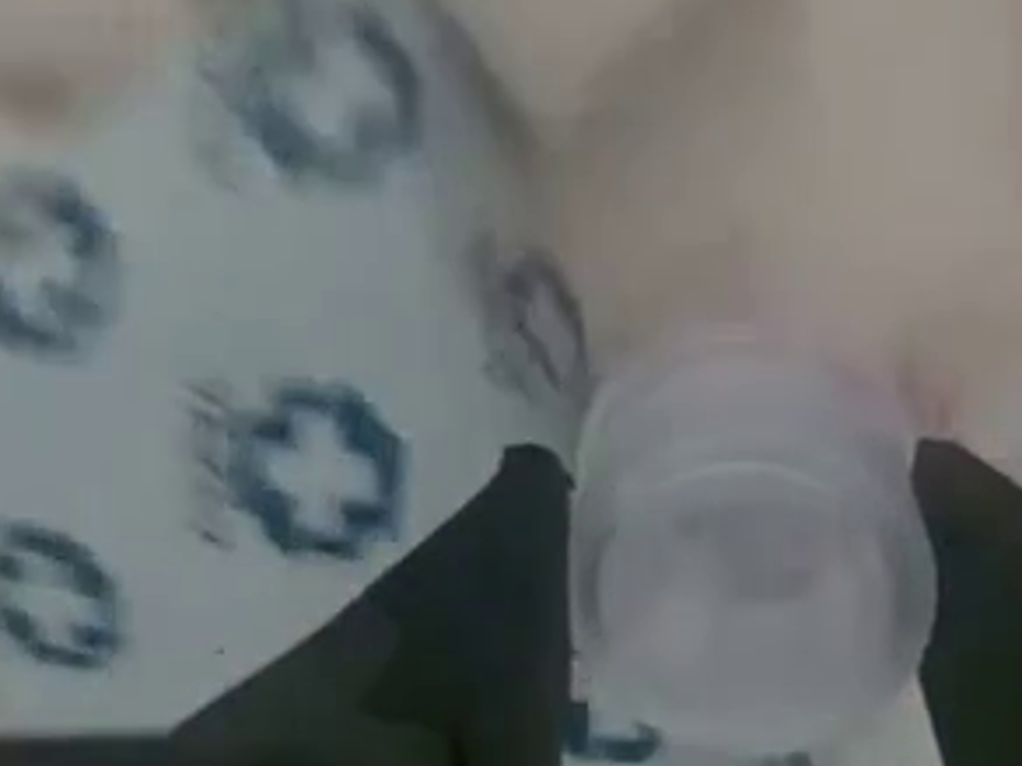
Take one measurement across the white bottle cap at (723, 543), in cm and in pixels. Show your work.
Real span ~ 2.8 cm
Edge pixels: (575, 543), (929, 543)
Span in the image = 929 - 575 = 354 px
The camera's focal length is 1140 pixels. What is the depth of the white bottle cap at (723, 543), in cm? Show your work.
Depth = focal length * real span / span in the image = 1140 * 2.8 / 354 = 9.0 cm
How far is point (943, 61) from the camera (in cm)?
18.3
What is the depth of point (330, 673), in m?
0.066
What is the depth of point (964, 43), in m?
0.182
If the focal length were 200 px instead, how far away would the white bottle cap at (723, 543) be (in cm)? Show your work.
Depth = focal length * real span / span in the image = 200 * 2.8 / 354 = 1.6 cm
